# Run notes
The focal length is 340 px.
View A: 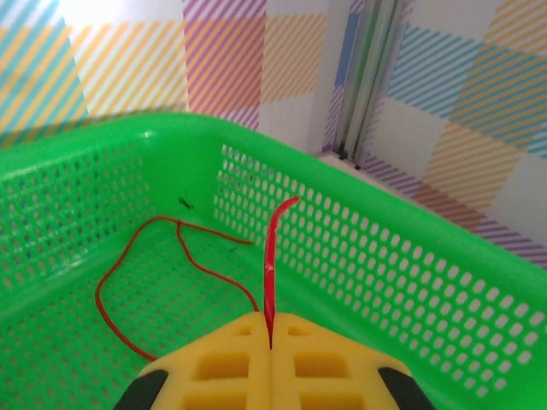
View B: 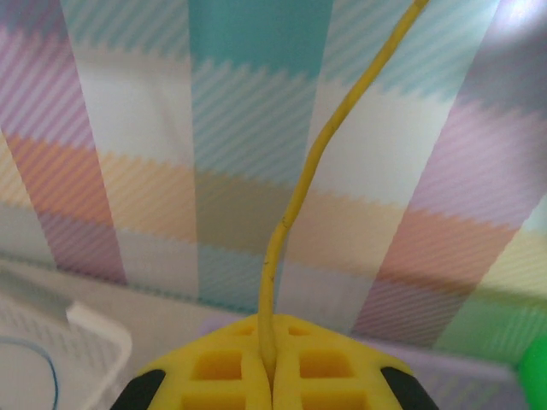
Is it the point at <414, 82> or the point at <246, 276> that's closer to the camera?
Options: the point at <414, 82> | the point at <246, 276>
the point at <414, 82>
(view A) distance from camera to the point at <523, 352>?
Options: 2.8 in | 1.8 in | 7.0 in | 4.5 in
7.0 in
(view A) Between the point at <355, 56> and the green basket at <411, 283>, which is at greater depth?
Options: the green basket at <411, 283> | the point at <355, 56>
the point at <355, 56>
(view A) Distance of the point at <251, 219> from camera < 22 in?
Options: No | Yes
Yes
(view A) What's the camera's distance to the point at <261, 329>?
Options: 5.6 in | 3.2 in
3.2 in
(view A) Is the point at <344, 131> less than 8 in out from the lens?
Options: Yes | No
No
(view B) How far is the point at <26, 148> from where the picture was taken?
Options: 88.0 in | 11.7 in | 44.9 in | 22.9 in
11.7 in
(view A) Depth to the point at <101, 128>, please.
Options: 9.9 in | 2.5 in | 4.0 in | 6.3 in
9.9 in
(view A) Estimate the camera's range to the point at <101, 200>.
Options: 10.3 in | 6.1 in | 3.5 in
10.3 in
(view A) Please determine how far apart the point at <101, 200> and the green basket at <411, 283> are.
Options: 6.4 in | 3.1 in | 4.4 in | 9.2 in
9.2 in
